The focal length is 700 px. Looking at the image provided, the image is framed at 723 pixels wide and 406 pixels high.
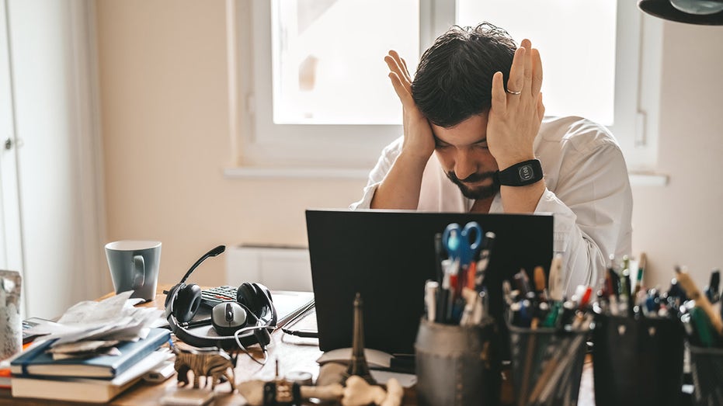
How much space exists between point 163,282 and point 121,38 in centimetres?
90

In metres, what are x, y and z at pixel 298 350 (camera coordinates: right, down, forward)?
(-0.10, 0.24, 1.12)

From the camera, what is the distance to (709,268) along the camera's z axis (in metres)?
2.09

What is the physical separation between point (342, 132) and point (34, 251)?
1094 millimetres

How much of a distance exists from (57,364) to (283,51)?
174 centimetres

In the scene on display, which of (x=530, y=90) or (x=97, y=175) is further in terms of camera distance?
(x=97, y=175)

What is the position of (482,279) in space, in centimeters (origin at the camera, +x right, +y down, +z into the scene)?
(14, 9, 83)

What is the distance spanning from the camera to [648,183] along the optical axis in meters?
2.12

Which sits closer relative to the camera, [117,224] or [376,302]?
[376,302]

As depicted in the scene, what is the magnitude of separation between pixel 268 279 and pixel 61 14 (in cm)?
115

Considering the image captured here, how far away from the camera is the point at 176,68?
8.14 feet

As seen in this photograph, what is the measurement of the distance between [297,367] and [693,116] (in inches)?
62.2

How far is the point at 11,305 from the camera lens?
1036 millimetres

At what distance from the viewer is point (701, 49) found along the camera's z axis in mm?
2051

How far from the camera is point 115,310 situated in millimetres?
1050

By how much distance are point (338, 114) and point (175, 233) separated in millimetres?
738

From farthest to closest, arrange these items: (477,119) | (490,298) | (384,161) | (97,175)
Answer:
(97,175) → (384,161) → (477,119) → (490,298)

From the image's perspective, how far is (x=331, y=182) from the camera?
7.87ft

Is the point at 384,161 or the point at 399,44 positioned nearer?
the point at 384,161

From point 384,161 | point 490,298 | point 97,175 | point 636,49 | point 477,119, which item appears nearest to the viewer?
point 490,298

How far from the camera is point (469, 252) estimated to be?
843 mm

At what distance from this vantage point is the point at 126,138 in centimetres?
257

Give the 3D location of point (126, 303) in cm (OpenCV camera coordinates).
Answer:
(-37, 16, 109)
